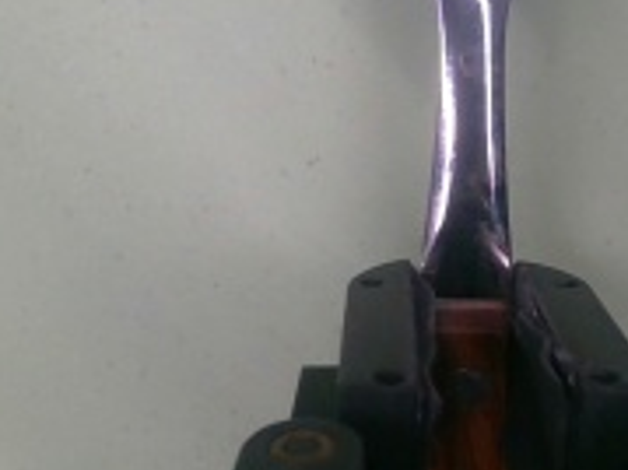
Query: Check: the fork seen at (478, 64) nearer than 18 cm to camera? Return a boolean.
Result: True
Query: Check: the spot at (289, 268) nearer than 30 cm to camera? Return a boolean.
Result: True
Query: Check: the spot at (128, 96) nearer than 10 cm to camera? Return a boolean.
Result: False
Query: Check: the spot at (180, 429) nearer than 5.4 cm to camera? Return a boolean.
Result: False
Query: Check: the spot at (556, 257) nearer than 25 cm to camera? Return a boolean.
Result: True
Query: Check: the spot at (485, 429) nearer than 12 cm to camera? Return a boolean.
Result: True
